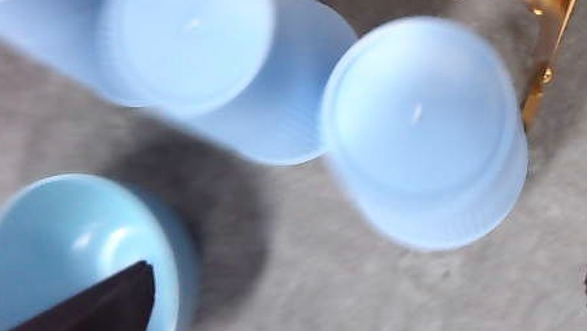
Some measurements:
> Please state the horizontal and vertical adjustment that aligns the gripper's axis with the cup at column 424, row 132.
Right 15 millimetres, up 14 millimetres
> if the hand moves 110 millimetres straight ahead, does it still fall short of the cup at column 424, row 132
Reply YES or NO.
NO
